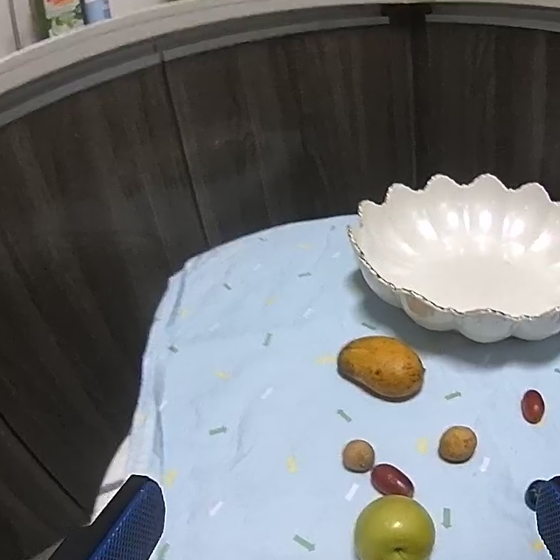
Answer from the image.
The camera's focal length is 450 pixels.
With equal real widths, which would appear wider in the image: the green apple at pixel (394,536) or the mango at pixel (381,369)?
The green apple
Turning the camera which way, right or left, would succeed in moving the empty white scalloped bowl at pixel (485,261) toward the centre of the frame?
Right
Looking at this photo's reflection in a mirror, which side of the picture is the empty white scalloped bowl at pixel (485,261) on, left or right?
Left
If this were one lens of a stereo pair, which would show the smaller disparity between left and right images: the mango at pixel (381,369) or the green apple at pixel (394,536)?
The mango
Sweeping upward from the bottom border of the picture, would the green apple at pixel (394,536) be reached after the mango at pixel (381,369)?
No
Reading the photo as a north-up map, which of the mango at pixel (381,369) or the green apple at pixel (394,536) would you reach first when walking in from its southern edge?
The green apple
